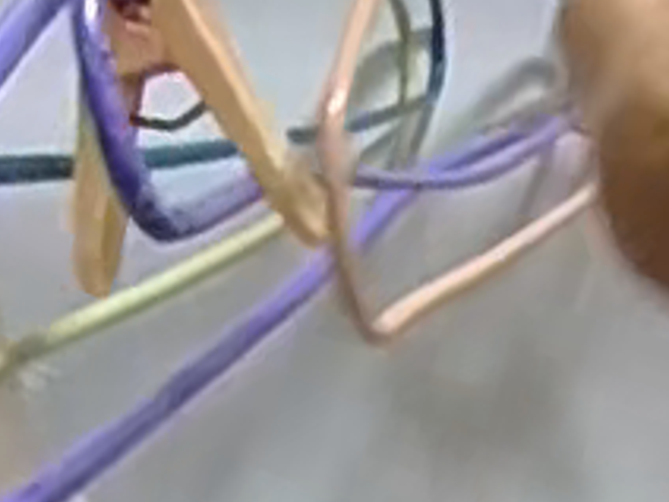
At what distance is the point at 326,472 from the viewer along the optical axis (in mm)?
564

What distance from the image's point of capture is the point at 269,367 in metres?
0.552

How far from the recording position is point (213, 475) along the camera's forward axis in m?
0.542

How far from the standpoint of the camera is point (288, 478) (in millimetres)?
556

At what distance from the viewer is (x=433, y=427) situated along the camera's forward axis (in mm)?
582

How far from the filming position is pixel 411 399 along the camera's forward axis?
0.578m

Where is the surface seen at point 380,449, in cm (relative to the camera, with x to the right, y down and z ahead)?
(1.4, 6.0, 57.3)

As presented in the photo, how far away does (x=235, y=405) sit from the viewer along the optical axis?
1.791 feet

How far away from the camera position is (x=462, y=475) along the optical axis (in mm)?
588

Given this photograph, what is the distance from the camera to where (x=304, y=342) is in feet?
1.832
